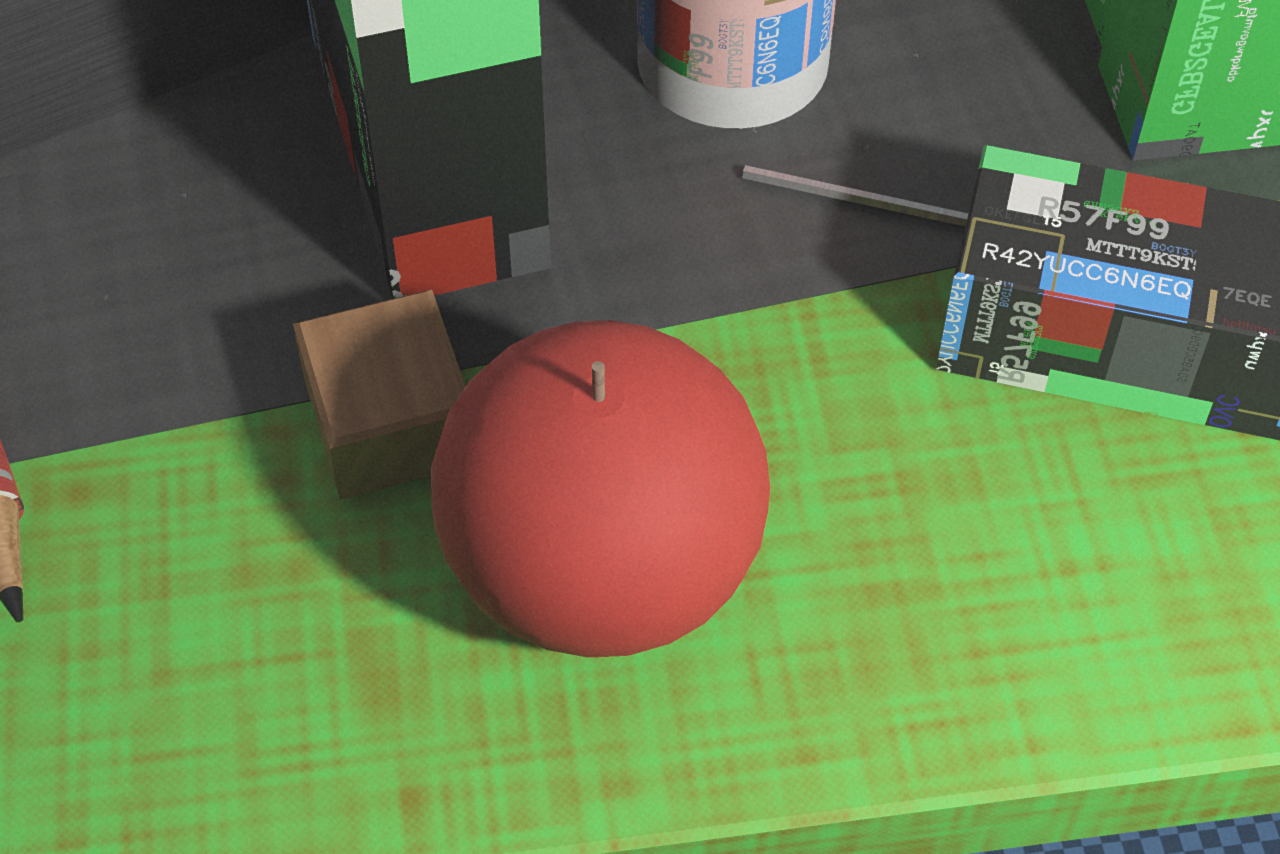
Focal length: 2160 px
What width must the gripper clear to close on the block at <380, 389>?
approx. 3.4 cm
Please compute the straight-line distance between the block at <380, 389> and the driver bit at <855, 196>.
approx. 13.8 cm
